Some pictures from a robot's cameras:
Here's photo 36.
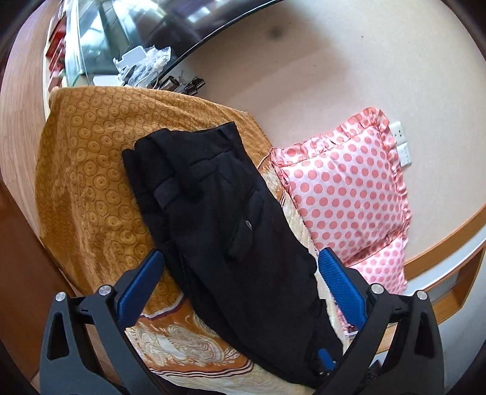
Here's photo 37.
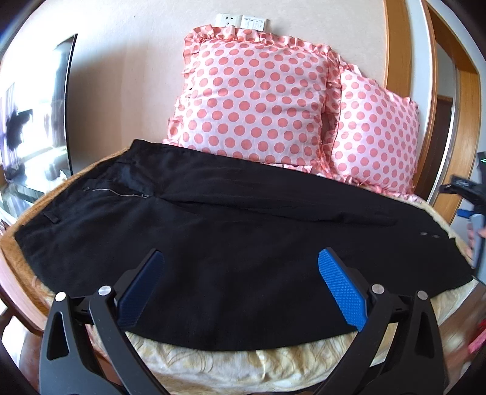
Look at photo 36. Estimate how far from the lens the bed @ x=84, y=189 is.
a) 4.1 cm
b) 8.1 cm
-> b
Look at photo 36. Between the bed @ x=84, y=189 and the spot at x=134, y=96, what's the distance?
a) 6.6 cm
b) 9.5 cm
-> b
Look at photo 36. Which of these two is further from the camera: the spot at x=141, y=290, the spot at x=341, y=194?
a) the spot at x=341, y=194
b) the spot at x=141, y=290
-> a
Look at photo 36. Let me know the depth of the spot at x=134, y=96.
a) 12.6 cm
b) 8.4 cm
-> a
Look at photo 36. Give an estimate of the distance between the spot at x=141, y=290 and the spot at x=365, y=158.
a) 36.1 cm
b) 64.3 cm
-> b
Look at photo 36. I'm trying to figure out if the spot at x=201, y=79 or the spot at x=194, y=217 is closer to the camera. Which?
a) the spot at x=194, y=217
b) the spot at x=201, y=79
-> a
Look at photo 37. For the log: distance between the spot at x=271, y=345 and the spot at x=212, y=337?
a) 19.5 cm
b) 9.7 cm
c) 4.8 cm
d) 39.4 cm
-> c
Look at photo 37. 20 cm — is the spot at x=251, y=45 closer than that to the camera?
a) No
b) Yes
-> a
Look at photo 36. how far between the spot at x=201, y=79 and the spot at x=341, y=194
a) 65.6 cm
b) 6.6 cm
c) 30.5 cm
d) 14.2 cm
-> a
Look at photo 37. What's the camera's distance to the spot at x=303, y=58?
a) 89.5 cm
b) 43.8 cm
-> b
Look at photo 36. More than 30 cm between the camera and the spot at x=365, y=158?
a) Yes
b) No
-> a
